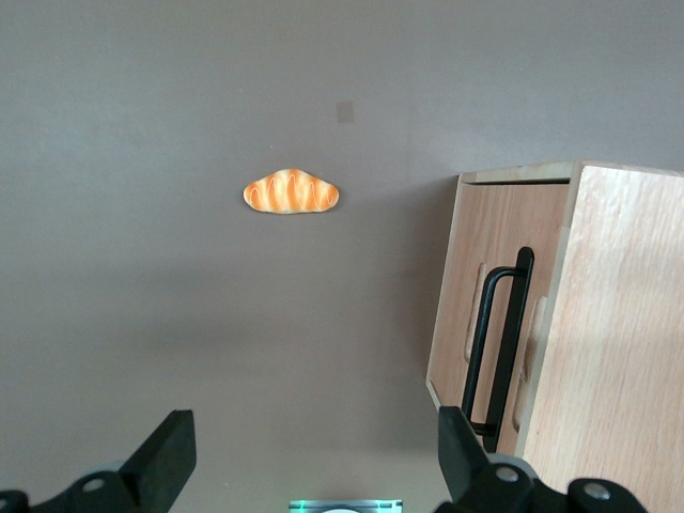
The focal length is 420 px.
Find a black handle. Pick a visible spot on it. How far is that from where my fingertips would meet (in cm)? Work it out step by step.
Where the fingertips would meet: pixel (314, 395), depth ≈ 16.3 cm
Black handle: pixel (490, 430), depth ≈ 40.0 cm
Ahead = object depth - fingertip depth = 40.0 - 16.3 = 23.7 cm
Right of the fingertips ≈ 15.3 cm
Down from the fingertips ≈ 11.0 cm
Distance = √(ahead² + right² + down²) = √(23.7² + 15.3² + 11.0²) = 30.3 cm
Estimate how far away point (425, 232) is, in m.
0.632
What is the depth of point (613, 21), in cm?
58.5
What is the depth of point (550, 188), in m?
0.345
